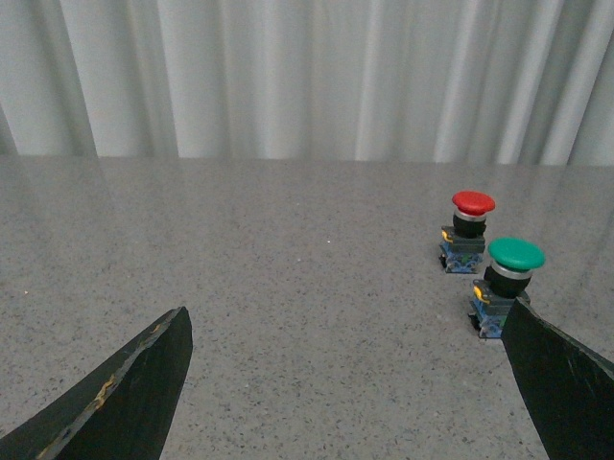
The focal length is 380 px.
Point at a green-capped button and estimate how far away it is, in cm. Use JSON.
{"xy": [516, 254], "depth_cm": 27.5}
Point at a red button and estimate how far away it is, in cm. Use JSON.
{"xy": [474, 203], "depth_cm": 34.8}
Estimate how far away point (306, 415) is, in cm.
24.3
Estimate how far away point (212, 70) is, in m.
0.626
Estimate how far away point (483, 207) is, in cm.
34.3
